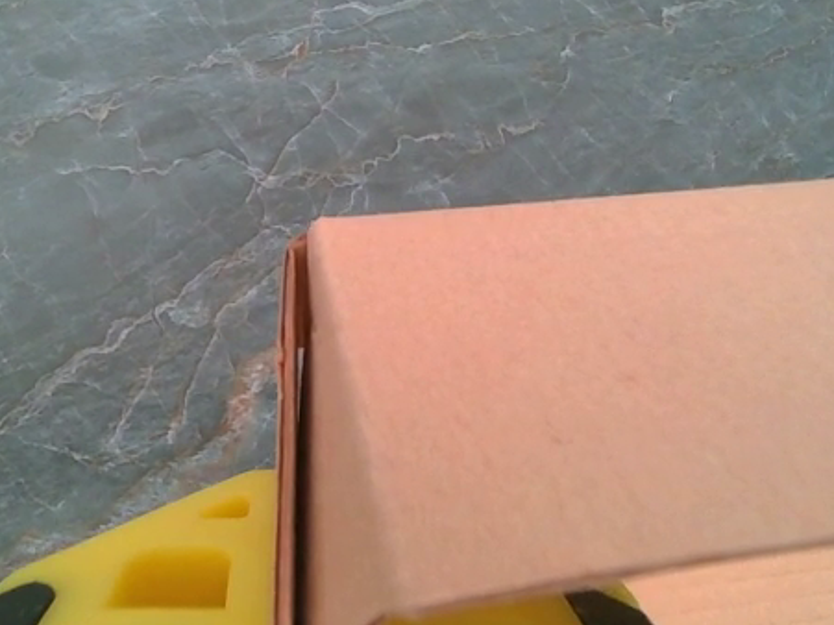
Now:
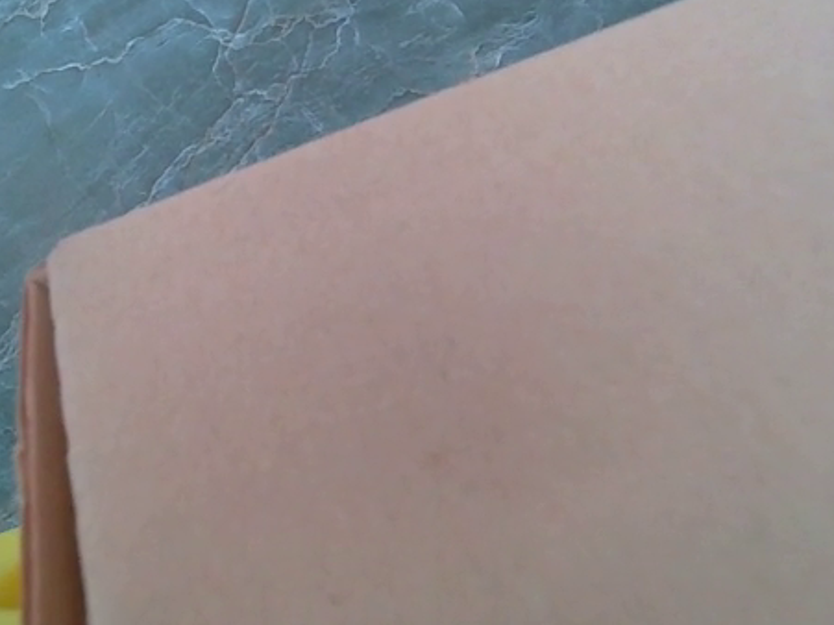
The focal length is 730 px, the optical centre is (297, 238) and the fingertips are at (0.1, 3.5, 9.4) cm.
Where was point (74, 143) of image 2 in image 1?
[117, 235]
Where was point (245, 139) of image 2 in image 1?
[267, 264]
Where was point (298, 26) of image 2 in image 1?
[321, 182]
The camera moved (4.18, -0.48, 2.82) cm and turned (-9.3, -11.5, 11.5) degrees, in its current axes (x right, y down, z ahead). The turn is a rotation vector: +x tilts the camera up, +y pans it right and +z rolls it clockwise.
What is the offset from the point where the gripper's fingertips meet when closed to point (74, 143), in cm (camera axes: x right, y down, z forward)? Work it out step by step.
Match in image 1: (117, 235)
Lens distortion: small
Corrected for the turn = (117, 235) rotated by (9.3, 11.5, -11.5) degrees = (256, 139)
Parallax in x = 256 - 74 = 182 px
Pixels from centre = 256 - 297 = -41 px
Depth = (focal length * move right - pixels from centre * move ahead) / parallax = (730 * 4.18 - (-41) * 2.82) / 182 = (3051.4 - (-115.62)) / 182 = 3167.02 / 182 = 17.4 cm
Right of the camera = (x - centre x) * depth / focal length = (74 - 297) * 17.4 / 730 = -5.3 cm
Down from the camera = (y - centre y) * depth / focal length = (143 - 238) * 17.4 / 730 = -2.3 cm
From the fingertips = (right, down, depth) - fingertips = (-5.3, -2.3, 17.4) - (0.1, 3.5, 9.4) = (-5.4, -5.8, 8.0) cm
If I closed now, would that point be between the fingertips? no
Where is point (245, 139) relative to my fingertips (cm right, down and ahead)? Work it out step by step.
Match in image 1: (267, 264)
Lens distortion: small
Corrected for the turn = (267, 264) rotated by (9.3, 11.5, -11.5) degrees = (408, 136)
Parallax in x = 408 - 245 = 163 px
Pixels from centre = 408 - 297 = 111 px
Depth = (focal length * move right - pixels from centre * move ahead) / parallax = (730 * 4.18 - 111 * 2.82) / 163 = (3051.4 - 313.02) / 163 = 2738.38 / 163 = 16.8 cm
Right of the camera = (x - centre x) * depth / focal length = (245 - 297) * 16.8 / 730 = -1.2 cm
Down from the camera = (y - centre y) * depth / focal length = (139 - 238) * 16.8 / 730 = -2.3 cm
From the fingertips = (right, down, depth) - fingertips = (-1.2, -2.3, 16.8) - (0.1, 3.5, 9.4) = (-1.3, -5.8, 7.4) cm
If I closed now, would that point be between the fingertips? no
